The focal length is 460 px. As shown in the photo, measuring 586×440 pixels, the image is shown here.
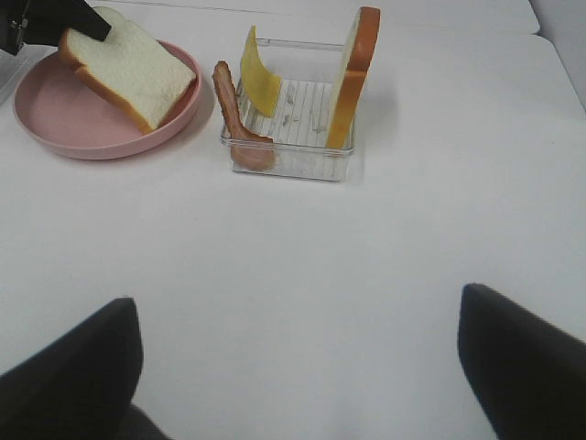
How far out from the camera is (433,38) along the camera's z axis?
0.655 metres

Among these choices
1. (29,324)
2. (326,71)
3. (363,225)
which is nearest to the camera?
(29,324)

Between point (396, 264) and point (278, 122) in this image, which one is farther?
point (278, 122)

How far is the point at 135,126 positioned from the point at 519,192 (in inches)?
16.52

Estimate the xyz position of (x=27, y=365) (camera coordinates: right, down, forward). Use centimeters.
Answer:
(-4.9, 3.0, 8.5)

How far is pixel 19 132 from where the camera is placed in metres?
0.519

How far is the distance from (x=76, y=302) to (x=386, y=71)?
452 millimetres

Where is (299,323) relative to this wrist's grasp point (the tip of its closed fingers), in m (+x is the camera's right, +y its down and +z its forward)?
(0.005, 0.067, 0.257)

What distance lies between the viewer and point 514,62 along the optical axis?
618 mm

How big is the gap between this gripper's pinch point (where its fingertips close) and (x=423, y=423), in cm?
26.2

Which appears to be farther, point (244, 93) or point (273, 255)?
point (244, 93)

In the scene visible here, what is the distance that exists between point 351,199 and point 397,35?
32.0 cm

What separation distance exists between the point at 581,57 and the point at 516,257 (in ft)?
1.043

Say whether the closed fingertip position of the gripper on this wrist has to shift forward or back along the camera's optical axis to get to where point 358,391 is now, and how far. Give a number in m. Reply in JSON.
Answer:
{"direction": "forward", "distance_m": 0.224}

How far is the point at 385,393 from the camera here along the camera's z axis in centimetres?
34.3

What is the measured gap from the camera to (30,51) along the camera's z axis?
24.37 inches

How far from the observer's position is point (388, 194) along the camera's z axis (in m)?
0.468

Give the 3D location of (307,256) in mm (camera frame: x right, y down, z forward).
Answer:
(13, 48, 420)

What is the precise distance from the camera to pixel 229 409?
1.100ft

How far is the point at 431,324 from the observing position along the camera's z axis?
0.379 m

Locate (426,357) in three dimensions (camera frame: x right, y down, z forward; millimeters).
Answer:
(104, 120, 361)

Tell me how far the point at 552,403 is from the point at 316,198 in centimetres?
38.5

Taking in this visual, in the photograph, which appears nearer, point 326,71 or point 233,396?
point 233,396

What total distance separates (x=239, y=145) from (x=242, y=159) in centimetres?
2.2

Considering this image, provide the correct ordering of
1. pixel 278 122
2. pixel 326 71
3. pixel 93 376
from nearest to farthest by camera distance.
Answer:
pixel 93 376 → pixel 278 122 → pixel 326 71

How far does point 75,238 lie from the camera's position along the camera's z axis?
0.429 meters

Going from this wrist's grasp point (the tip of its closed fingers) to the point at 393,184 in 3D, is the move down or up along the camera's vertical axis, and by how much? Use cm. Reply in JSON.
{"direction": "up", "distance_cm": 5.1}
